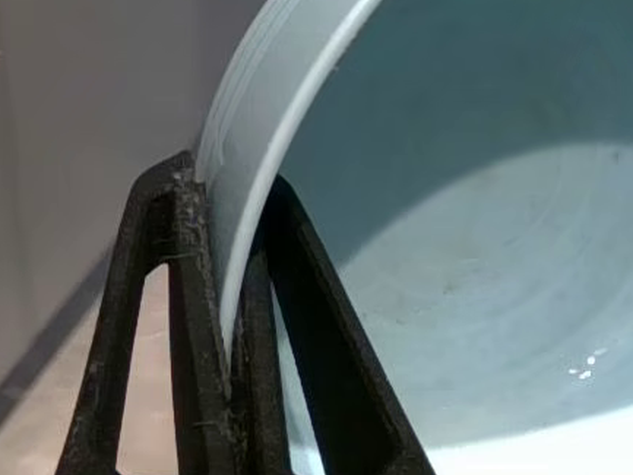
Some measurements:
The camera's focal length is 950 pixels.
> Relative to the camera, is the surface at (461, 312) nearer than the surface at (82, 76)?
yes
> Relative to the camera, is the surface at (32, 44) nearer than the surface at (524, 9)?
no
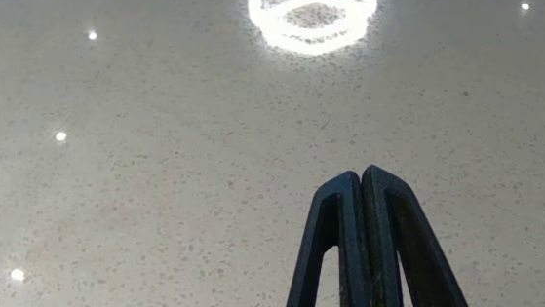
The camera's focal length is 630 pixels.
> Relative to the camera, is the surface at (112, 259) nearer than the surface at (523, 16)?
yes
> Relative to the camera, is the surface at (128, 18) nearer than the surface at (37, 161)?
no
